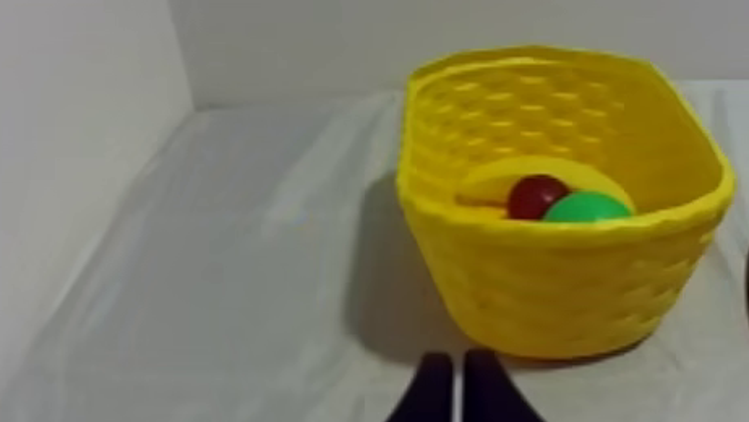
- object width the yellow basket: 17.2 cm
- the yellow basket depth value: 31.8 cm
